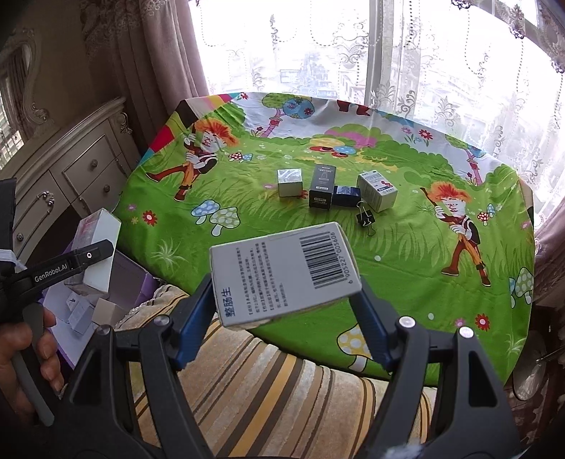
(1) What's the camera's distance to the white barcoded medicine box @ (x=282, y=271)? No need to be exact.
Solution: 0.10 meters from the camera.
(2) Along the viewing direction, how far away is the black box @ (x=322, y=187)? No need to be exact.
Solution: The black box @ (x=322, y=187) sits about 0.35 meters away.
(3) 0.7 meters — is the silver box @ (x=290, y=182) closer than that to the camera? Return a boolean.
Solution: True
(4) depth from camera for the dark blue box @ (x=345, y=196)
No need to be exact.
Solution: About 0.36 meters from the camera.
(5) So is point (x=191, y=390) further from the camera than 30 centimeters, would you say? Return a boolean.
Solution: False
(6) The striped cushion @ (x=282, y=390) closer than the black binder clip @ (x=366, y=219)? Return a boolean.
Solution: True
